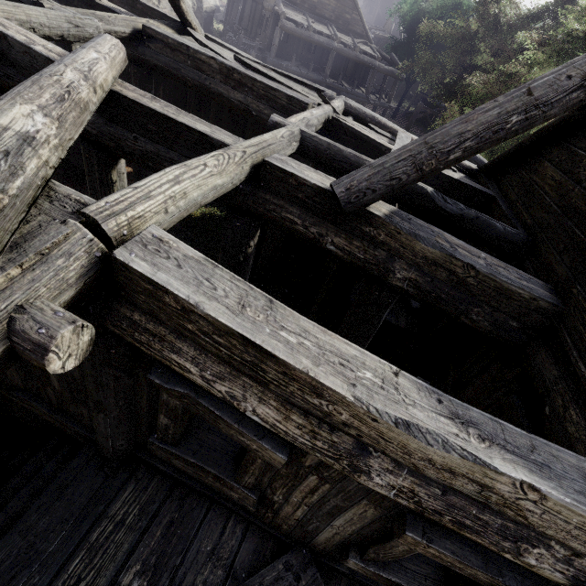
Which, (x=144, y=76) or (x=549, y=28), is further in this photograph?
(x=549, y=28)

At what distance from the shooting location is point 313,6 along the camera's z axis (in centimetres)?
2238

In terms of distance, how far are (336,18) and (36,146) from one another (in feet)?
99.4

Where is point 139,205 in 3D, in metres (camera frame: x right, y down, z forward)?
(-1.12, -0.64, 2.13)

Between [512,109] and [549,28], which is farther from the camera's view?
[549,28]

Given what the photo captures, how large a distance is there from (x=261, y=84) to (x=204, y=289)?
6740mm

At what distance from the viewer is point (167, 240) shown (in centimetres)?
203

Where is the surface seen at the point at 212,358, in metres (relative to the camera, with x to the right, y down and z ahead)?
(-0.56, 0.46, 2.05)

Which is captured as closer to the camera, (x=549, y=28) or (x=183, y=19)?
(x=183, y=19)

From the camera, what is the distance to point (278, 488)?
3.00 metres

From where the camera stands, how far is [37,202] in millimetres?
1876

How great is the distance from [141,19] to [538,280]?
389 inches

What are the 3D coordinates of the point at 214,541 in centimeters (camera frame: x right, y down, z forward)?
(-91, 288, 339)

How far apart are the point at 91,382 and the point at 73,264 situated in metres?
1.42

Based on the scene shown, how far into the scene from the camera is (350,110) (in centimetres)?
826

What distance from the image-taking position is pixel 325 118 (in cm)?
664

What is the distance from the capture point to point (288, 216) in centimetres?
392

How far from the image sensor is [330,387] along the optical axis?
1.77 metres

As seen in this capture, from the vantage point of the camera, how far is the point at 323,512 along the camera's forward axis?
2.89 m

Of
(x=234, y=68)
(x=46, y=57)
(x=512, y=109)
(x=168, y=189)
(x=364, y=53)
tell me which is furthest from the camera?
(x=364, y=53)

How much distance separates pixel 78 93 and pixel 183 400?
275 centimetres

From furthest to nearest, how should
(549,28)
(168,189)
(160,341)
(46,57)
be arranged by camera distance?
(549,28), (46,57), (168,189), (160,341)

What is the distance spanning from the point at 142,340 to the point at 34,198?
105cm
